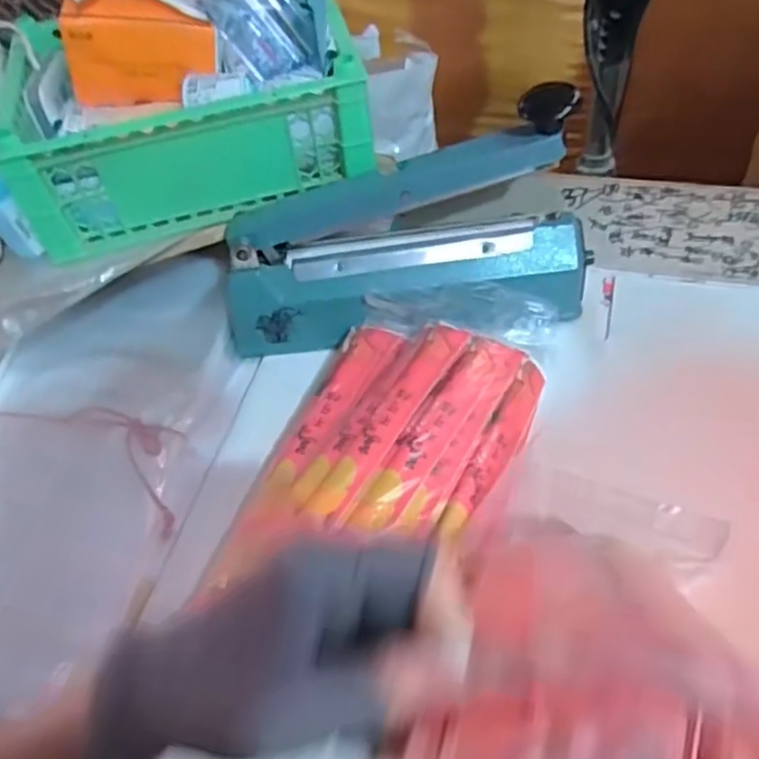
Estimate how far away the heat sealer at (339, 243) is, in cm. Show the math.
Edges: (227, 271), (581, 227)
Physical size ≈ 30.2 cm
Apparent size = √((581 − 227)² + (271 − 227)²) = 357 px
Focal length ≈ 670 px
Distance from the camera = focal length × physical size ÷ apparent size = 670 × 30.2 ÷ 357 = 56.7 cm
